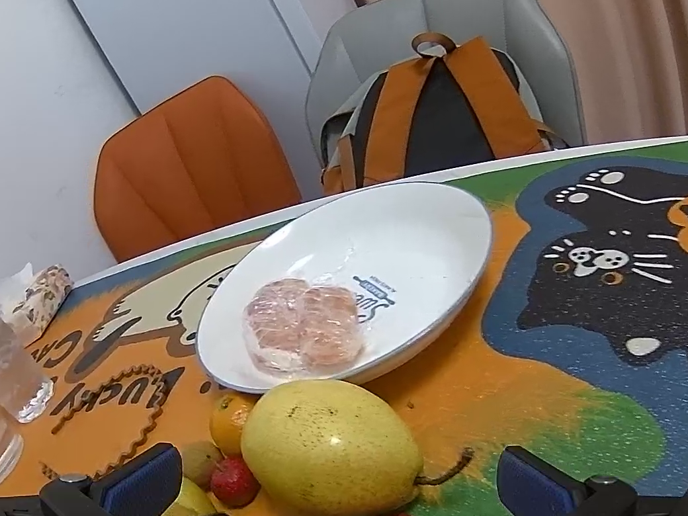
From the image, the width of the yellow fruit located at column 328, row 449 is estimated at 3 inches.
